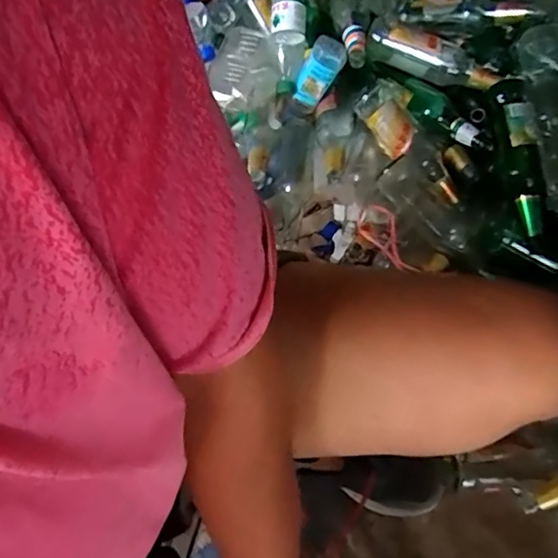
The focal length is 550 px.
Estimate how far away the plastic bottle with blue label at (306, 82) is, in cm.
100.9
